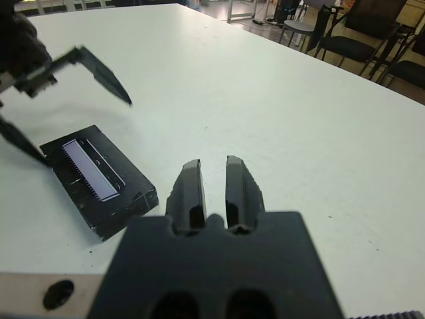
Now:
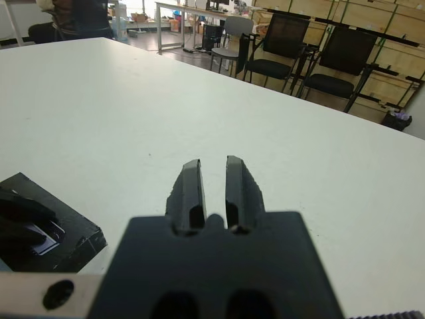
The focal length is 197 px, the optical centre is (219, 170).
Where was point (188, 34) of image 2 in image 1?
[261, 4]
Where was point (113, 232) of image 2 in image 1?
[164, 193]
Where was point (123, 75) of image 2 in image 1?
[191, 43]
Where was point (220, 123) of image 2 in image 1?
[283, 103]
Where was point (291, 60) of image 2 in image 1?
[378, 40]
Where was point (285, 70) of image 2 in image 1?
[367, 52]
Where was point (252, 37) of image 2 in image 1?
[333, 10]
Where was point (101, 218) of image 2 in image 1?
[156, 179]
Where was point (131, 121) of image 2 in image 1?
[192, 91]
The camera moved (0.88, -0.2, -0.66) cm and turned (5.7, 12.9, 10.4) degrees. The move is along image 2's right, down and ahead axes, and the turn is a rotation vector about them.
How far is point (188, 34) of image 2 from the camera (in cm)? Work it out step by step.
In image 1: (261, 4)
Lens distortion: small
Corrected for the turn = (261, 4) rotated by (-5.7, -12.9, -10.4) degrees = (188, 35)
Disparity in y = 35 - 34 = 1 px, too small to triangulate
Depth by eye: about 446.9 cm
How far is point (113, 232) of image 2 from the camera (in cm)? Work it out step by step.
In image 1: (164, 193)
Lens distortion: small
Corrected for the turn = (164, 193) rotated by (-5.7, -12.9, -10.4) degrees = (118, 231)
Disparity in x = 118 - 113 = 5 px, too small to triangulate
Depth by eye: about 18.2 cm
